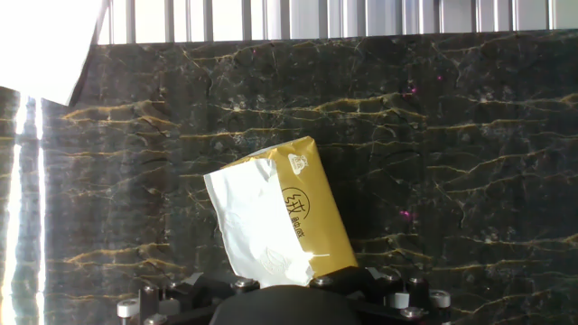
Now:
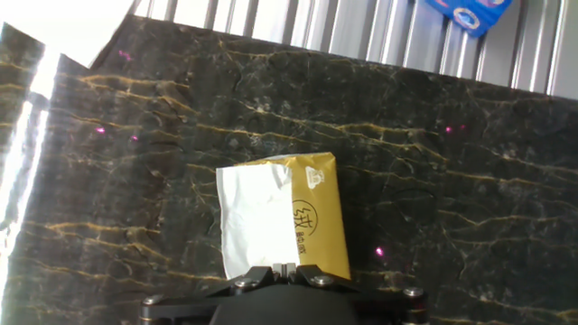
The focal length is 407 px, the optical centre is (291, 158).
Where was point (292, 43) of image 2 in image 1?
[253, 37]
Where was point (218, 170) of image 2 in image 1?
[205, 176]
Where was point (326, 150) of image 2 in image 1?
[306, 134]
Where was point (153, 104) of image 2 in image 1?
[134, 126]
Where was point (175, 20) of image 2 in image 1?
[137, 40]
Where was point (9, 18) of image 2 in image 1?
out of view
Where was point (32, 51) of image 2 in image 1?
[12, 100]
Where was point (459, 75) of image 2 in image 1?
[421, 31]
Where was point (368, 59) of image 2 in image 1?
[329, 35]
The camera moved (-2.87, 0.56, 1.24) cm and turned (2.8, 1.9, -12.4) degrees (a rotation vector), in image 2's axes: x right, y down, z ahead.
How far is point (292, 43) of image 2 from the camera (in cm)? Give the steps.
Match in image 1: (253, 37)
Lens distortion: small
With the camera's turn undone = (253, 37) rotated by (-2.8, -1.9, 12.4) degrees = (265, 51)
Shift in x = 265 − 292 = -27 px
Pixels from centre = 265 − 291 = -26 px
Depth = (focal length × move right − pixels from centre × move ahead) ÷ shift = (407 × (-2.87) − (-26) × 1.24) ÷ (-27) = (-1168.09 − (-32.24)) ÷ (-27) = -1135.85 ÷ (-27) = 42.1 cm
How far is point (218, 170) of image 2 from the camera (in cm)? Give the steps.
Match in image 1: (205, 176)
Lens distortion: small
With the camera's turn undone = (205, 176) rotated by (-2.8, -1.9, 12.4) degrees = (187, 175)
Shift in x = 187 − 218 = -31 px
Pixels from centre = 187 − 291 = -104 px
Depth = (focal length × move right − pixels from centre × move ahead) ÷ shift = (407 × (-2.87) − (-104) × 1.24) ÷ (-31) = (-1168.09 − (-128.96)) ÷ (-31) = -1039.13 ÷ (-31) = 33.5 cm
